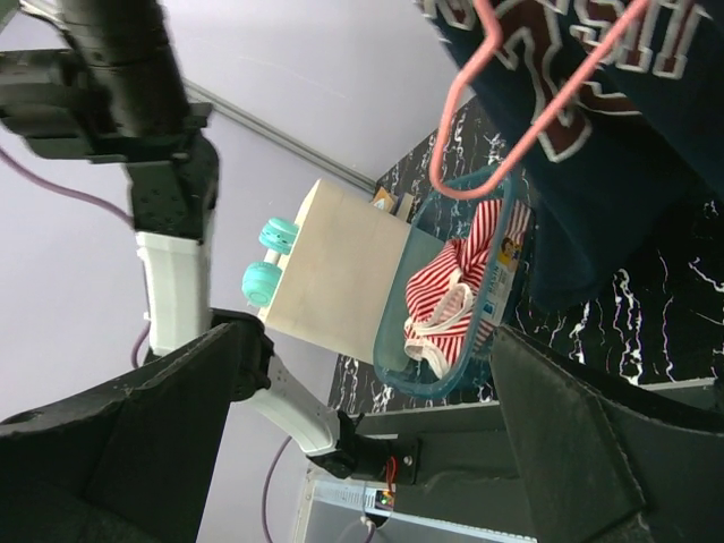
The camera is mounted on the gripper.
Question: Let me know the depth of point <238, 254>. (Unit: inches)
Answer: 42.3 inches

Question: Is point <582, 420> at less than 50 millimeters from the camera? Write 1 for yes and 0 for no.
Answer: 0

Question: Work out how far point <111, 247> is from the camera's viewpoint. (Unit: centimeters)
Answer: 95.2 centimeters

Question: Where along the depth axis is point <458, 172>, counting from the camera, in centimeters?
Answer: 93.8 centimeters

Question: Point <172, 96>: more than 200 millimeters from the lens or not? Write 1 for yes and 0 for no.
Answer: 1

